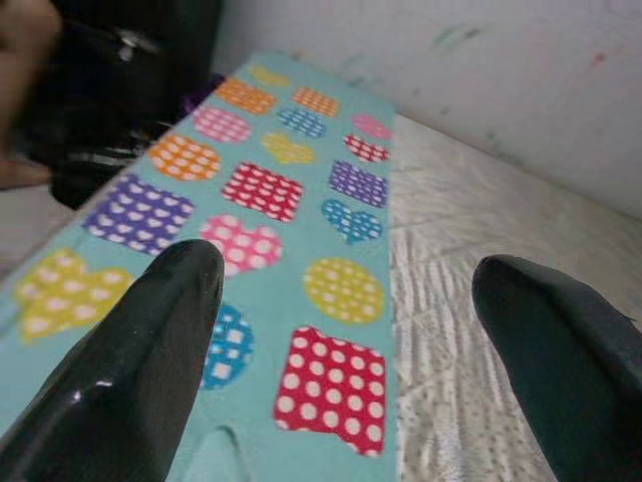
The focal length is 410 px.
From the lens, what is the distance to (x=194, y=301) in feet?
0.262

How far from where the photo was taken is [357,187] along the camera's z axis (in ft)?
2.894

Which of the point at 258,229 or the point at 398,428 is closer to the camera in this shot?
the point at 398,428

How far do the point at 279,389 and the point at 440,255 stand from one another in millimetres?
465

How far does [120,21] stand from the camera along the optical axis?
969 mm

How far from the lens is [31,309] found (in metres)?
0.430

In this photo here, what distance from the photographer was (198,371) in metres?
0.087

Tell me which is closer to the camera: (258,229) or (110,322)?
(110,322)

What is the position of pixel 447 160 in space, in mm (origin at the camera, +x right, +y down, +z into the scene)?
(363, -241, 1211)

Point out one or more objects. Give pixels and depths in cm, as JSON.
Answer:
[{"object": "blanket", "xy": [302, 192], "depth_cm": 78.9}]

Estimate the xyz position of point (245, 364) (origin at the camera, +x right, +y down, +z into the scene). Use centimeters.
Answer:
(-9.2, 14.2, 47.6)

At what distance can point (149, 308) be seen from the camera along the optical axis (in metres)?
0.068

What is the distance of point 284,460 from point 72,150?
0.985 meters

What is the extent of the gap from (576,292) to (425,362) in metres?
0.544

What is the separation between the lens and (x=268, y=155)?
2.763ft

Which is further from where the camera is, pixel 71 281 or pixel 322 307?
pixel 322 307

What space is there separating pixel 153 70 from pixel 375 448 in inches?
40.30

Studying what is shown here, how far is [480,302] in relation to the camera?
0.101m
